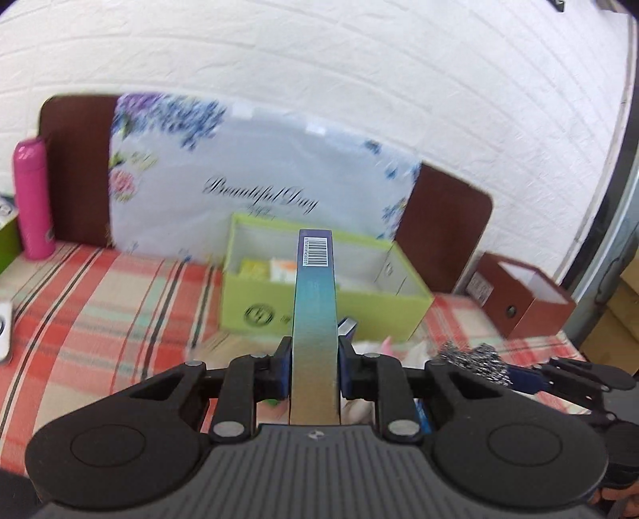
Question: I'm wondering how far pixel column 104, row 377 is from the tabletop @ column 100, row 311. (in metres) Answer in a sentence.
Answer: The tabletop @ column 100, row 311 and pixel column 104, row 377 are 0.102m apart.

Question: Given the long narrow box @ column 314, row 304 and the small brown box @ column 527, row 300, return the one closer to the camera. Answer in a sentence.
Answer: For the long narrow box @ column 314, row 304 versus the small brown box @ column 527, row 300, closer to the camera is the long narrow box.

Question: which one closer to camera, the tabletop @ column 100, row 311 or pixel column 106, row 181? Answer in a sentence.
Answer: Between pixel column 106, row 181 and the tabletop @ column 100, row 311, the nearer to the camera turns out to be the tabletop @ column 100, row 311.

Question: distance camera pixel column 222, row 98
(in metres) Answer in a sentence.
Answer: Pixel column 222, row 98 has a depth from the camera of 0.352m.

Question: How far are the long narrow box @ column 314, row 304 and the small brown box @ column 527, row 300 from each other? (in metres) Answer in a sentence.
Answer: The long narrow box @ column 314, row 304 and the small brown box @ column 527, row 300 are 0.533m apart.

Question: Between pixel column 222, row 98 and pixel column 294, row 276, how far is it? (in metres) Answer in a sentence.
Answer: The segment joining pixel column 294, row 276 and pixel column 222, row 98 has a length of 0.279m.

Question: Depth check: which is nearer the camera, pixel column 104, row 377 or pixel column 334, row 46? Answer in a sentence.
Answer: Looking at pixel column 104, row 377 and pixel column 334, row 46, the camera sits closer to pixel column 104, row 377.

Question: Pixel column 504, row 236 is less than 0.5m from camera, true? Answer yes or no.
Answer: No

